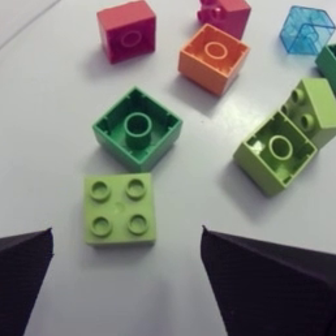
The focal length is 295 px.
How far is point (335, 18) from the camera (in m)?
0.197
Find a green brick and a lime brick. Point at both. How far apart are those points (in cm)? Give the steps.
Green brick: at (138, 127), depth ~ 15.2 cm
Lime brick: at (121, 206), depth ~ 13.0 cm
Gap in the image plane ~ 3.9 cm
Depth gap = 15.2 - 13.0 = 2.2 cm
Straight-line distance = sqrt(gap in the image plane**2 + depth gap**2) = sqrt(3.9**2 + 2.2**2) = 4.5 cm
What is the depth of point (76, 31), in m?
0.197
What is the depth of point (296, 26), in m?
0.165
